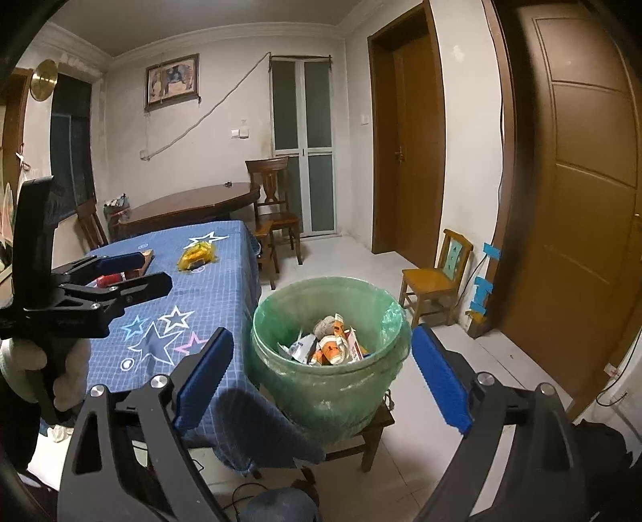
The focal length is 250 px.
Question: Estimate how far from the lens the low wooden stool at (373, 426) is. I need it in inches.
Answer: Approx. 17.3 in

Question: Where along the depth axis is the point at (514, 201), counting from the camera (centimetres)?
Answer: Approx. 87.0 cm

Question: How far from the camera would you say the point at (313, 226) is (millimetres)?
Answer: Approx. 2802 mm

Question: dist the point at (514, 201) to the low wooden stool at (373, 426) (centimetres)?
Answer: Approx. 110.5 cm

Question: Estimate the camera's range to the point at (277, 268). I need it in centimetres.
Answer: Approx. 206.6 cm

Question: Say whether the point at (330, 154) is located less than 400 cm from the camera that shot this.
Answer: Yep

